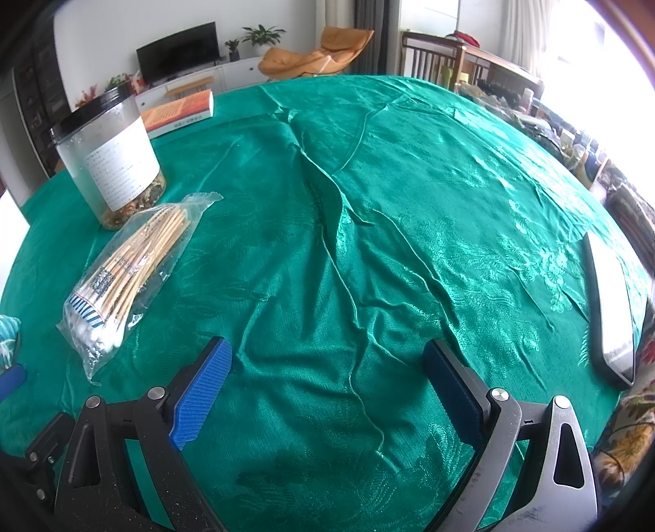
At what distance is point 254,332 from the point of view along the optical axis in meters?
0.120

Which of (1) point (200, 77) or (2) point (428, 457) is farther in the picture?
(1) point (200, 77)

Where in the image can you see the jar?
(109, 158)

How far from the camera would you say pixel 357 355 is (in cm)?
11.1

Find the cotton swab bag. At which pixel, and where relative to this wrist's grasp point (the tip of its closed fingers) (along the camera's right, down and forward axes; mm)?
(131, 270), offset (-115, -37, -11)

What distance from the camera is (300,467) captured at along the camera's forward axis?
8.2 cm

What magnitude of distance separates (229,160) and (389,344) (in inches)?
8.58

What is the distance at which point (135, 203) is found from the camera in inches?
6.67

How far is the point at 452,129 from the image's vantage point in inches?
10.81

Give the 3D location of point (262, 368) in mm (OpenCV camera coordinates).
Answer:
(-29, 45, 109)

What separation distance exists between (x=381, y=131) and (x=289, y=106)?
0.506 feet

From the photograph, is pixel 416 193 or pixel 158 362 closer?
pixel 158 362

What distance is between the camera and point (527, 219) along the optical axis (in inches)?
6.74

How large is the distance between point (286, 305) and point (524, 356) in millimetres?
138

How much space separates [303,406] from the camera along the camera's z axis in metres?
0.099

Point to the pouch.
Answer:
(8, 334)

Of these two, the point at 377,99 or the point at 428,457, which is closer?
the point at 428,457

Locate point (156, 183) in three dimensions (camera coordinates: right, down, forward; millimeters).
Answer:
(-155, -81, 187)

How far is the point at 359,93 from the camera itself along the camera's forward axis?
1.184ft

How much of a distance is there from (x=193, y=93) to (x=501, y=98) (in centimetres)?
261.3
